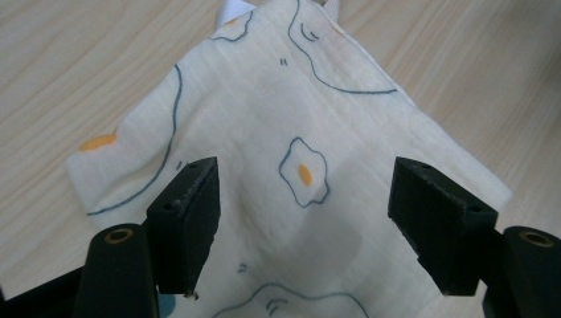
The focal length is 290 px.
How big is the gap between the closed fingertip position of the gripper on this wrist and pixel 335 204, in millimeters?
32

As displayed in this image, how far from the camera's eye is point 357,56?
152 mm

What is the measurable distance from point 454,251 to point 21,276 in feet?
0.530

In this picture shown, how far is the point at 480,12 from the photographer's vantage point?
0.178m

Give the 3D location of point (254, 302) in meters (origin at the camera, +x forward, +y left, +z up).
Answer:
(0.122, 0.011, -0.061)

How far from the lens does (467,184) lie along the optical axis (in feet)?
0.466

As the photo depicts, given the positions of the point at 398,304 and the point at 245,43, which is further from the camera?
the point at 245,43

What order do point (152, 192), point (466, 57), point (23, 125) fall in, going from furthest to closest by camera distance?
point (466, 57) > point (23, 125) > point (152, 192)

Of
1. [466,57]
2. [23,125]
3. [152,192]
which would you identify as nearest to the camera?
[152,192]

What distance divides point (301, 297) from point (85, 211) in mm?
104

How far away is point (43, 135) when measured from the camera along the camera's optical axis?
13.9 centimetres

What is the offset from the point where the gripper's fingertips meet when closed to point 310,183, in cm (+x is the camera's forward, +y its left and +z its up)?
(2.6, -0.5, -0.4)

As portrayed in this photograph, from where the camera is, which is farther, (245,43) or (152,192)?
(245,43)

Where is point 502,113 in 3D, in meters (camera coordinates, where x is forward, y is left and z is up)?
(0.157, -0.122, 0.025)

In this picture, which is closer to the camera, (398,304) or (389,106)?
(398,304)

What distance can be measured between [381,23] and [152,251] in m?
0.173

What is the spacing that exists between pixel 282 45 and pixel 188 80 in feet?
0.166

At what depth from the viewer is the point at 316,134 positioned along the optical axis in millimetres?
145

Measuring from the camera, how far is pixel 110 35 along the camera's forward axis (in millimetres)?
159

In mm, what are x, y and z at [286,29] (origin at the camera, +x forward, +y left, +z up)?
(149, -3, 67)

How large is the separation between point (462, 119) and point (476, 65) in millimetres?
38

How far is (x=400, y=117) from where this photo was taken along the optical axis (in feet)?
0.492

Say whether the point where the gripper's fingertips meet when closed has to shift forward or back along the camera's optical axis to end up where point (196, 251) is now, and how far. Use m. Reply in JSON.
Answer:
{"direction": "back", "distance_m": 0.038}

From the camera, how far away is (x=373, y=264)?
0.424 ft

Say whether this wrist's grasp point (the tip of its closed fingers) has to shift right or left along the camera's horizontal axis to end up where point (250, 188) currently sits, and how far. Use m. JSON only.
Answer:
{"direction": "left", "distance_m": 0.024}

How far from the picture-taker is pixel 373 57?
0.164 metres
